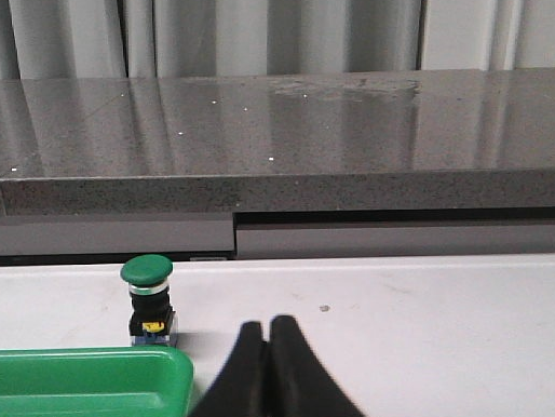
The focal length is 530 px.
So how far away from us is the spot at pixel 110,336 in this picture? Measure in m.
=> I'd say 0.444 m.
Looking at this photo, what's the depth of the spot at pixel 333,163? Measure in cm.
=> Around 54.8 cm.
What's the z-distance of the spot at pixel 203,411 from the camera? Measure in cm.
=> The depth is 7.8 cm.
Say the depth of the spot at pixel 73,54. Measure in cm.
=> Close to 110.3 cm.
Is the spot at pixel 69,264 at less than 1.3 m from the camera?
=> Yes
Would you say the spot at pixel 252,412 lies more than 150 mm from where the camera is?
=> No
